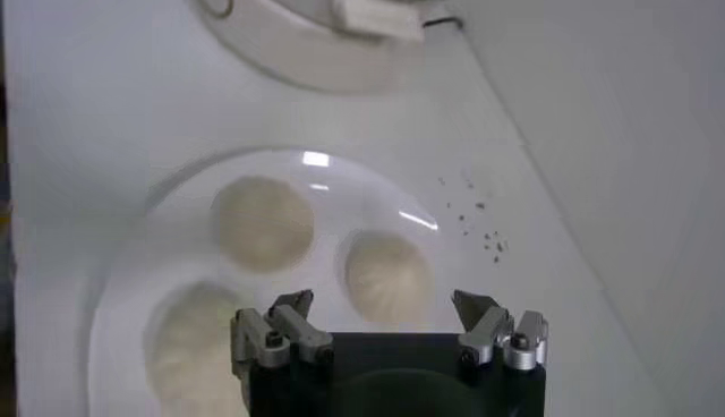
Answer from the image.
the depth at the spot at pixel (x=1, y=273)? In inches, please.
10.1

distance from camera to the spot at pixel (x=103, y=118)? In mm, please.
319

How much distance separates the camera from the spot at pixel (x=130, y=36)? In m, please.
0.365

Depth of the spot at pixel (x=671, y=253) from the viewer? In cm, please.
43.7

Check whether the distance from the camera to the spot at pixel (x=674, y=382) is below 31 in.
yes

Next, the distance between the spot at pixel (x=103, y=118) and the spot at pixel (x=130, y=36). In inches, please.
4.1

